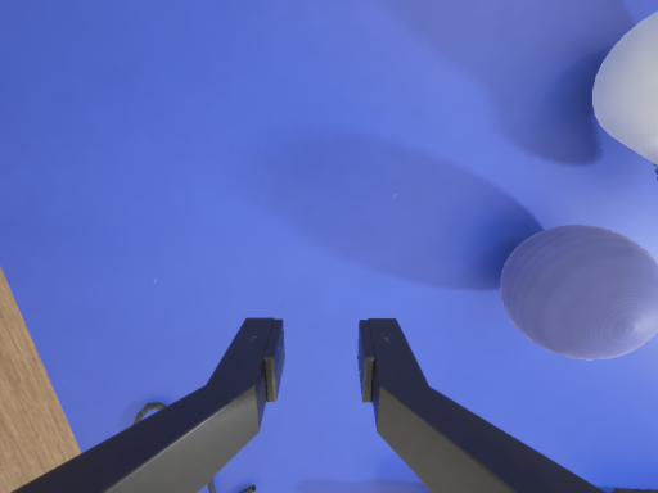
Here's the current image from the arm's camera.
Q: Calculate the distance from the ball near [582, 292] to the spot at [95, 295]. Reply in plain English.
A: The distance separating the ball near [582, 292] and the spot at [95, 295] is roughly 27.5 cm.
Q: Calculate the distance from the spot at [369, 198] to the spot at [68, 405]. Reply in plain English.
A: The distance separating the spot at [369, 198] and the spot at [68, 405] is roughly 27.7 cm.
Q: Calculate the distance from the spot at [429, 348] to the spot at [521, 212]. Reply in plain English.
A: The distance separating the spot at [429, 348] and the spot at [521, 212] is roughly 10.6 cm.
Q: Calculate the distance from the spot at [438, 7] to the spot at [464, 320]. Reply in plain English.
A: The distance separating the spot at [438, 7] and the spot at [464, 320] is roughly 17.8 cm.
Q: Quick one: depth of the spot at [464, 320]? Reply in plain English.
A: The range from the camera to the spot at [464, 320] is 21.6 cm.
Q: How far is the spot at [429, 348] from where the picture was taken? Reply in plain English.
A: Relative to the camera, the spot at [429, 348] sits at a depth of 22.5 cm.
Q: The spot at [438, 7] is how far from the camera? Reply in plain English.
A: The spot at [438, 7] is at a depth of 15.6 cm.
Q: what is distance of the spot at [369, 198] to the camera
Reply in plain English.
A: The camera's distance to the spot at [369, 198] comes out to 18.9 cm.
